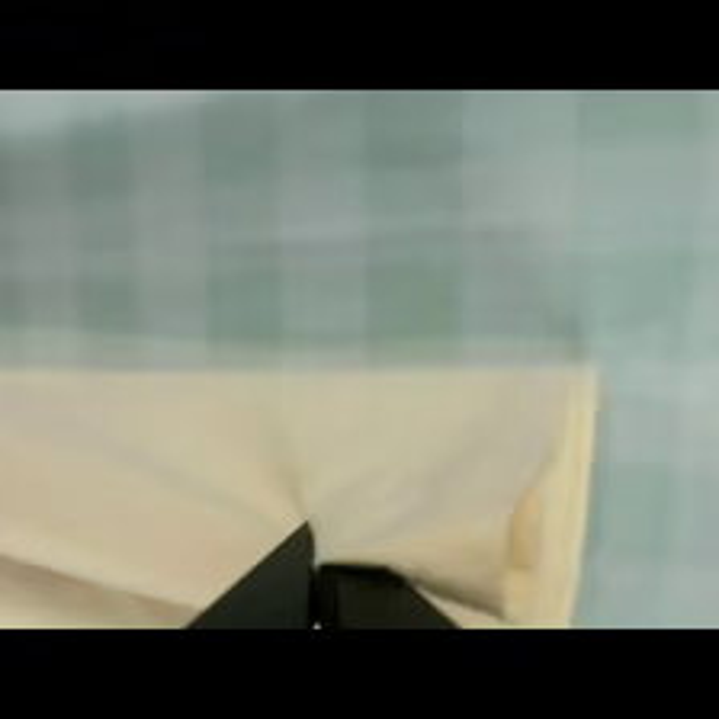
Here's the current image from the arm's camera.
1. Which is nearer in depth, the point at (643,367) or the point at (104,364)?
point at (643,367)
2. Report the point-to-point distance between the point at (242,168) and the point at (104,364). In mm, please. No need to be exact. Digits only.
124
3. Estimate how far from the lens the point at (470,303) is. In mm, please. No need to be exact. Digits only.
272
4. Range to the point at (656,354)? In mm, please. No need to be exact. Digits only.
247
5. For this image, determine the depth of the point at (20,242). In mm, please. No need to be exact. Digits only.
369
6. what is distance of the point at (322,239) to the camera
In mm, please. No need to be exact. Digits only.
291
7. Kindly provide the distance between the point at (322,239) and the point at (643,367). In mm, please. No need to be exact. Digits only.
127
8. Estimate the camera's range to the point at (242,168). In mm, please. No need to be exact. Digits only.
299
